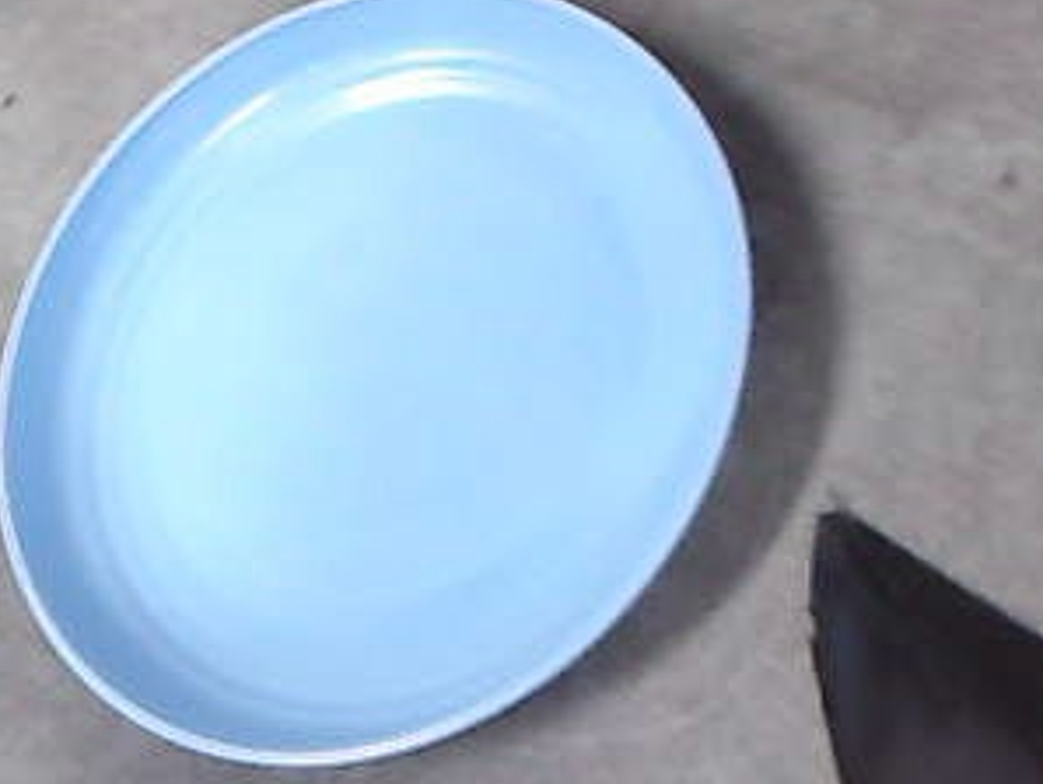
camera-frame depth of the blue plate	15.5 in
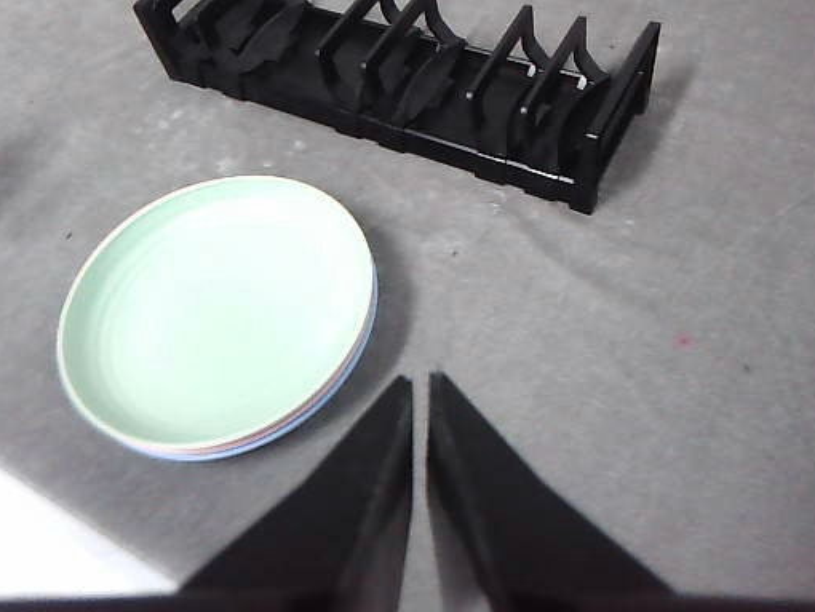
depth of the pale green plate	19.3 in
